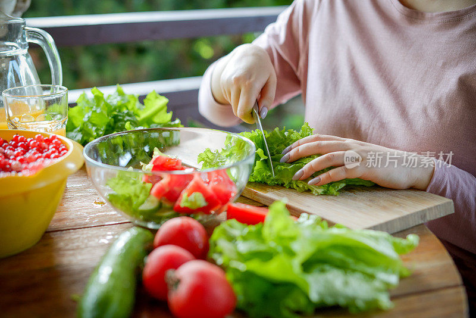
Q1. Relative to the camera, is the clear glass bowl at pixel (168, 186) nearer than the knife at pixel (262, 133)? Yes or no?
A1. yes

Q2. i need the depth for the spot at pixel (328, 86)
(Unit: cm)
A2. The distance between the lens and the spot at pixel (328, 86) is 126.0 cm.

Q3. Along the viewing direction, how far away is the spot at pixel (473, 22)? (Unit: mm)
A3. Along the camera's viewing axis, the spot at pixel (473, 22) is 1067 mm out.

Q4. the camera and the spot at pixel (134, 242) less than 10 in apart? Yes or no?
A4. no

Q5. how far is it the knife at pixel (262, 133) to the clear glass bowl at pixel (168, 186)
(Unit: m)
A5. Measured point to point, the knife at pixel (262, 133) and the clear glass bowl at pixel (168, 186) are 0.244 m apart.

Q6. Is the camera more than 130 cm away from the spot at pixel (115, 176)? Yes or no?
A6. no

